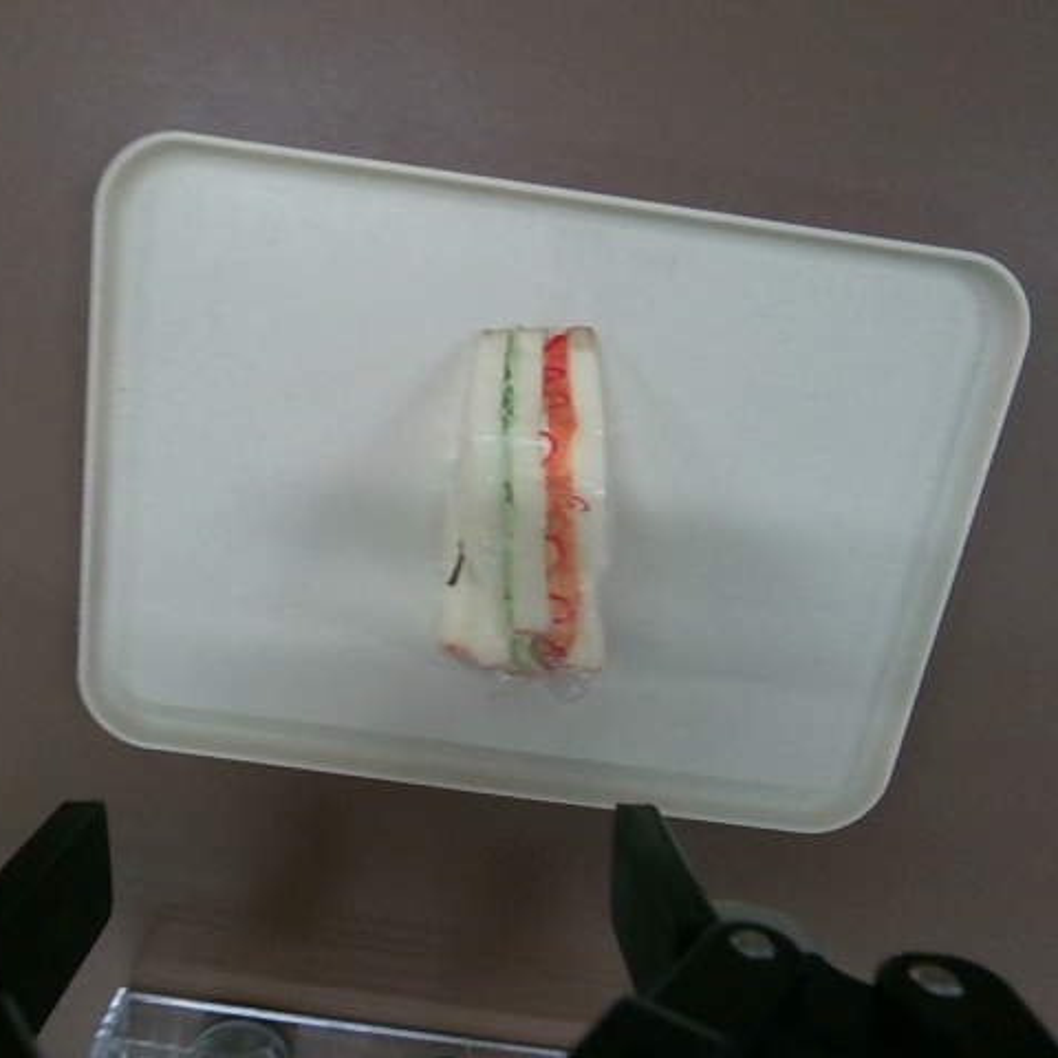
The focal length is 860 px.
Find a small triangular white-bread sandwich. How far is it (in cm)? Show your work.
Pixel: (530, 497)
Endpoints: (520, 670), (532, 329)
Apparent size = sqrt((532 - 520)^2 + (670 - 329)^2) = 341 px
Physical size: about 13.8 cm
Distance = focal length * physical size / apparent size = 860 * 13.8 / 341 = 34.8 cm
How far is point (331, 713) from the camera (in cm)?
40.2
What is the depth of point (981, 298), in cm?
34.9
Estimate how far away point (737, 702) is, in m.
0.398
